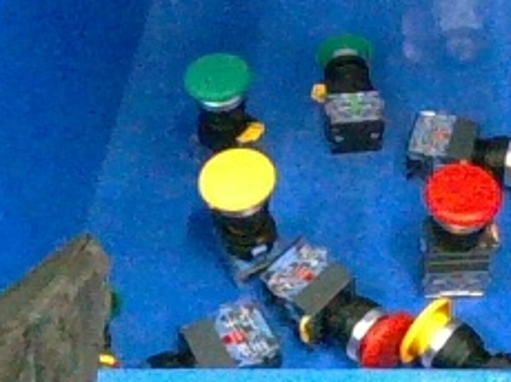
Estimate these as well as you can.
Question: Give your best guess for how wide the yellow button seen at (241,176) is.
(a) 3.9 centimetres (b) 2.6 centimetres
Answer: (a) 3.9 centimetres

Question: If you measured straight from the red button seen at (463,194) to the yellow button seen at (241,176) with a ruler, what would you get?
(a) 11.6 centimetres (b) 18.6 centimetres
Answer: (a) 11.6 centimetres

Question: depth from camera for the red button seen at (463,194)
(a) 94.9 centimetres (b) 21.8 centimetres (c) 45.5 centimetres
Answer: (c) 45.5 centimetres

